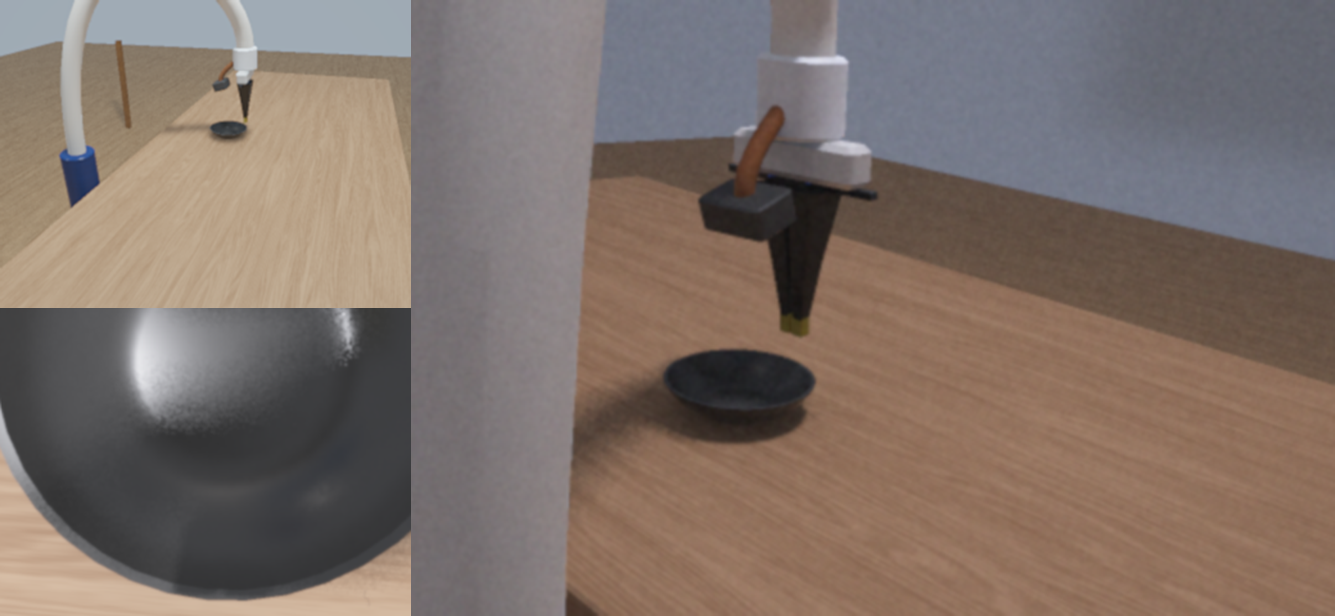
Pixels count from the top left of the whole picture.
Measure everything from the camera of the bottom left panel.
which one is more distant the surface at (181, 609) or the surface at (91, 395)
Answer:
surface at (181, 609)
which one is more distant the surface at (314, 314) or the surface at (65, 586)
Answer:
surface at (65, 586)
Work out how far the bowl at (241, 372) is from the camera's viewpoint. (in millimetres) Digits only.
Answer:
137
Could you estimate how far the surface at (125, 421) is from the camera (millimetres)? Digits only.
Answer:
138
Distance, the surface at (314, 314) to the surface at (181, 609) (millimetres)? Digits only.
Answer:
90
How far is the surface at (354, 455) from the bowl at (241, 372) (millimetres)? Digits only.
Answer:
35
